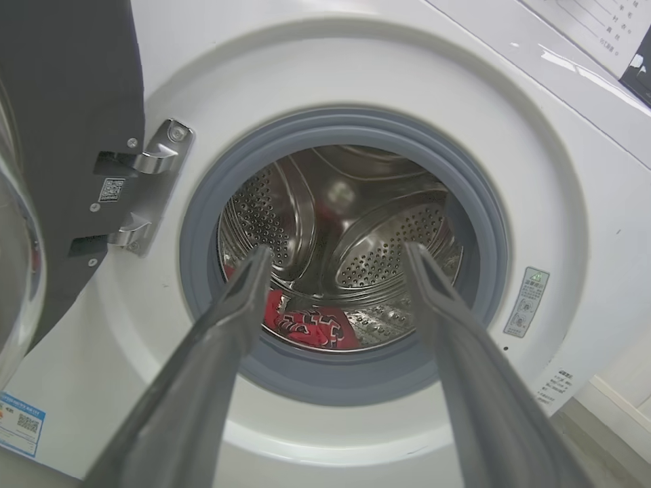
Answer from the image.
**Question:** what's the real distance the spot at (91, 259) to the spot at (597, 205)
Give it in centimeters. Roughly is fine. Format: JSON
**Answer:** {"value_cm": 46}

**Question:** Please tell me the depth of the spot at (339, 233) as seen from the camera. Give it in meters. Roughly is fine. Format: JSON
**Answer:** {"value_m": 0.76}

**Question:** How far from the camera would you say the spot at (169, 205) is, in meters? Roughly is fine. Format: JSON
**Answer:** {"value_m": 0.34}

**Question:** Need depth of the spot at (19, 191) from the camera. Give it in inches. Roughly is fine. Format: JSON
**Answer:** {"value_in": 6}

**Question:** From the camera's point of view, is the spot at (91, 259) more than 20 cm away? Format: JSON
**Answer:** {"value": true}

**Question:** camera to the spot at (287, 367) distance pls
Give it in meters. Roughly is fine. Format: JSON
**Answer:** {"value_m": 0.43}

